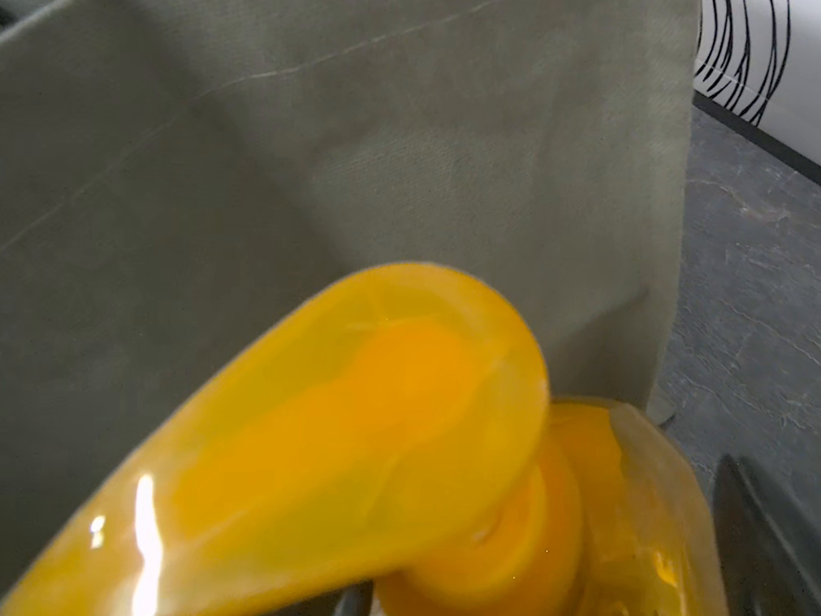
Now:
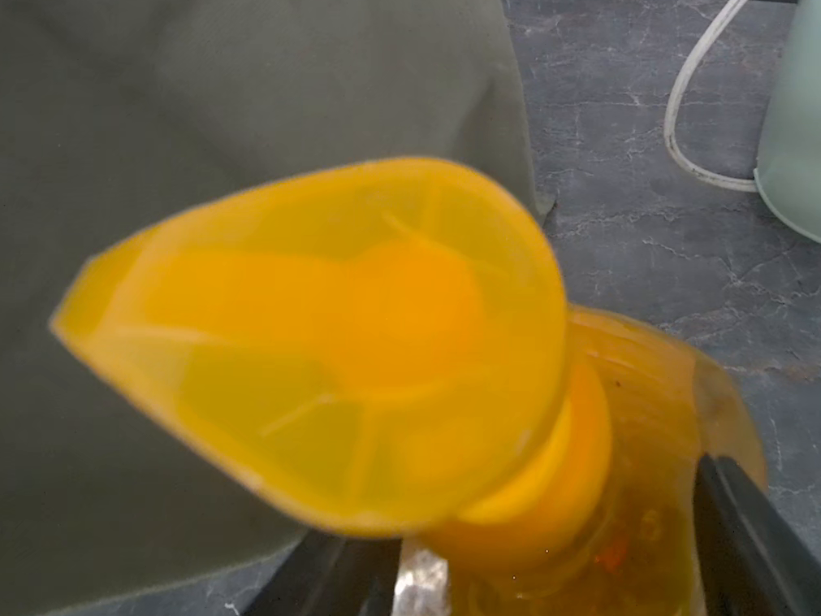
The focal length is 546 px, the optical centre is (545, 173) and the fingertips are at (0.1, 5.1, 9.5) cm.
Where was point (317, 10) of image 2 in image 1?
[478, 178]
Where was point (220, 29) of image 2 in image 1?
[378, 166]
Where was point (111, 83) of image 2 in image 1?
[262, 177]
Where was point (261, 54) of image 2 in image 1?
[408, 196]
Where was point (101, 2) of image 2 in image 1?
[277, 120]
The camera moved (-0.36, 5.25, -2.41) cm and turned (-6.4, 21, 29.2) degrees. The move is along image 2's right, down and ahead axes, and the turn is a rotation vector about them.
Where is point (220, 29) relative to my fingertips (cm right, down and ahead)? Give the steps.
In image 1: (378, 166)
Lens distortion: small
With the camera's turn undone = (378, 166) rotated by (6.4, -21, -29.2) degrees = (135, 256)
Parallax in y = 256 - 29 = 227 px
Pixels from centre = 256 - 173 = 83 px
Depth = (focal length × move down - pixels from centre × move ahead) / parallax = (546 × 5.25 - 83 × (-2.41)) / 227 = (2866.5 - (-200.03)) / 227 = 3066.53 / 227 = 13.5 cm
Right of the camera ≈ -8.0 cm
Down from the camera ≈ -3.3 cm
From the fingertips = (right, down, depth) - fingertips = (-8.0, -3.3, 13.5) - (0.1, 5.1, 9.5) = (-8.1, -8.4, 4.0) cm
Would closing now pinch that exact spot? no
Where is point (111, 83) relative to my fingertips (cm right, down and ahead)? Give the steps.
In image 1: (262, 177)
Lens distortion: small
With the camera's turn undone = (262, 177) rotated by (6.4, -21, -29.2) degrees = (-14, 350)
Parallax in y = 350 - 83 = 267 px
Pixels from centre = 350 - 173 = 177 px
Depth = (focal length × move down - pixels from centre × move ahead) / parallax = (546 × 5.25 - 177 × (-2.41)) / 267 = (2866.5 - (-426.57)) / 267 = 3293.07 / 267 = 12.3 cm
Right of the camera = (x - centre x) × depth / focal length = (111 - 545) × 12.3 / 546 = -9.8 cm
Down from the camera = (y - centre y) × depth / focal length = (83 - 173) × 12.3 / 546 = -2.0 cm
From the fingertips = (right, down, depth) - fingertips = (-9.8, -2.0, 12.3) - (0.1, 5.1, 9.5) = (-9.9, -7.1, 2.8) cm
Would closing now pinch that exact spot? no
